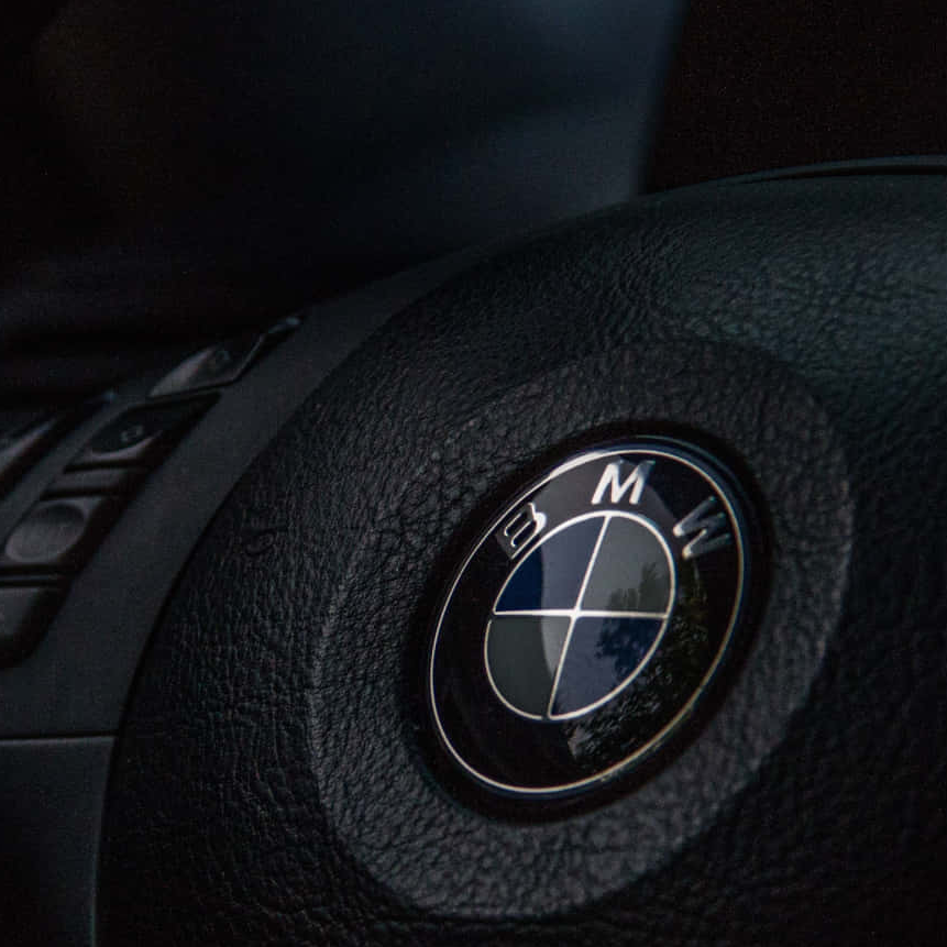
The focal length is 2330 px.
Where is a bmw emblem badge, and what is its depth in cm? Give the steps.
Position in the image: (590, 620)
Edge pixels: (475, 781), (708, 457)
Span in pixels = sqrt((708 - 475)^2 + (781 - 457)^2) = 399 px
Physical span ≈ 4.1 cm
Distance from the camera = focal length * physical span / span in pixels = 2330 * 4.1 / 399 = 23.9 cm
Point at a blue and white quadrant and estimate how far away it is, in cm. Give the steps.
Position in the image: (579, 614)
Edge pixels: (511, 709), (649, 521)
Span in pixels = sqrt((649 - 511)^2 + (709 - 521)^2) = 233 px
Physical span ≈ 2.4 cm
Distance from the camera = focal length * physical span / span in pixels = 2330 * 2.4 / 233 = 24.0 cm
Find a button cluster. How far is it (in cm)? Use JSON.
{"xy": [30, 538], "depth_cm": 29.9}
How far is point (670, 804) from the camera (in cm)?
22.6
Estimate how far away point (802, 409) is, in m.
0.237
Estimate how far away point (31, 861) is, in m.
0.284
